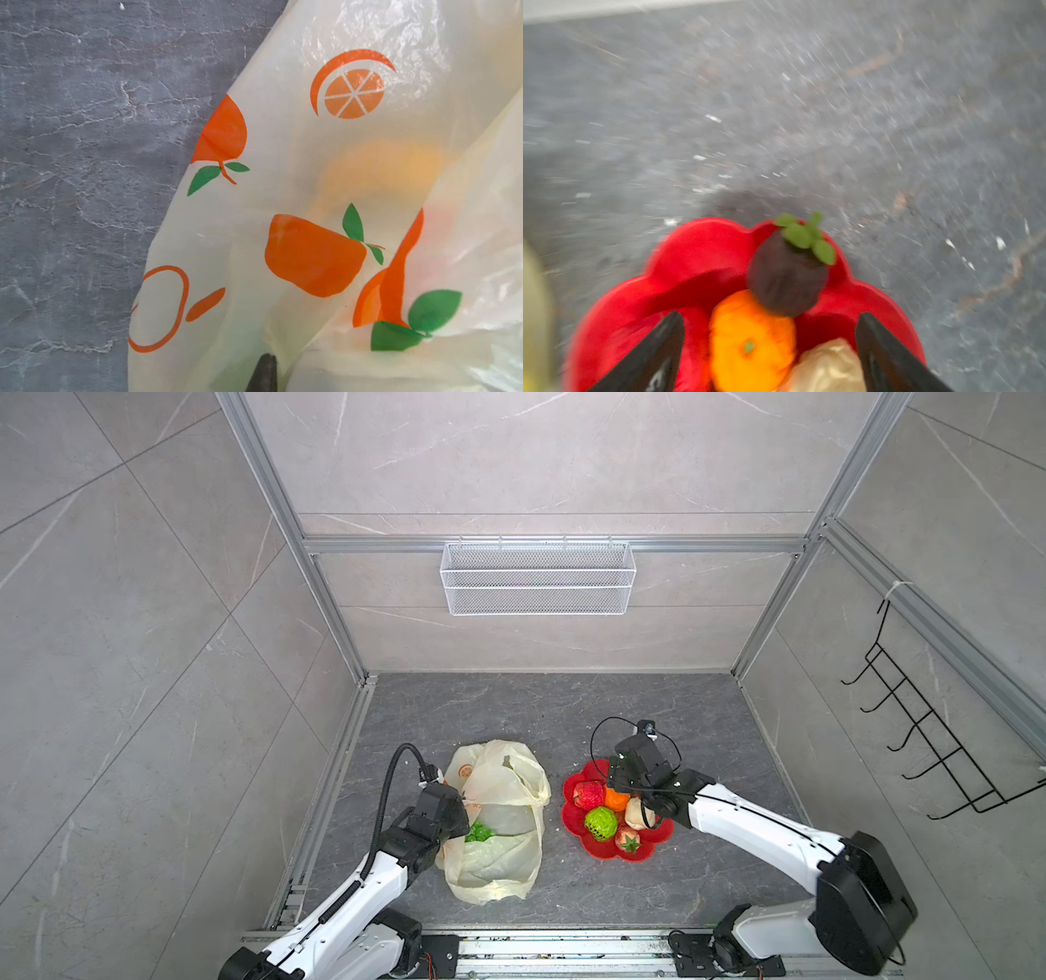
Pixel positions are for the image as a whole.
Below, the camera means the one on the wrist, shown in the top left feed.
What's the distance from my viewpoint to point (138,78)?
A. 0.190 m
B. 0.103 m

A

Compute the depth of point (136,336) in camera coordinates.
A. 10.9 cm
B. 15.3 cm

B

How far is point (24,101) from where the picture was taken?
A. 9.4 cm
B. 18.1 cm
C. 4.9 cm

B

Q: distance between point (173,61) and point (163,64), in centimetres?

0.6 cm.

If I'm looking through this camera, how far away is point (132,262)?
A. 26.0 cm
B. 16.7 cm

B

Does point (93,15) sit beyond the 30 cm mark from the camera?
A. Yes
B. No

B

